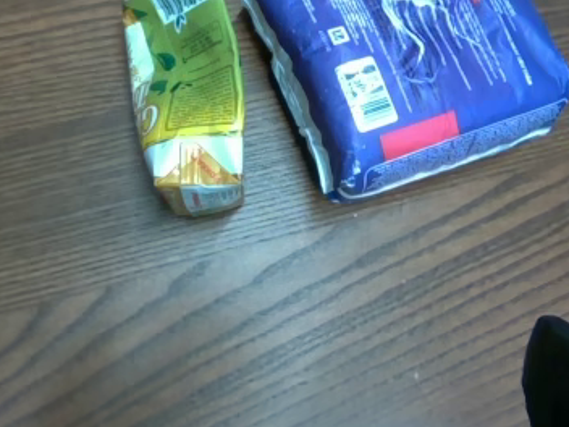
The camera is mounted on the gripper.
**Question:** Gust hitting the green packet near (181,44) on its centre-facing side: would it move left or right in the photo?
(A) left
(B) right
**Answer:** (A) left

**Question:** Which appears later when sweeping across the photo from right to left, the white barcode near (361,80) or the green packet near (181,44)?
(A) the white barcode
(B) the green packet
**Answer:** (B) the green packet

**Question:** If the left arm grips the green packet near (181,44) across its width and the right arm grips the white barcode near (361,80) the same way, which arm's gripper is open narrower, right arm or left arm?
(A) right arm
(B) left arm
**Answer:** (A) right arm

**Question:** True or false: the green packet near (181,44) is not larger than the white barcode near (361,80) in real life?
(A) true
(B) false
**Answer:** (B) false

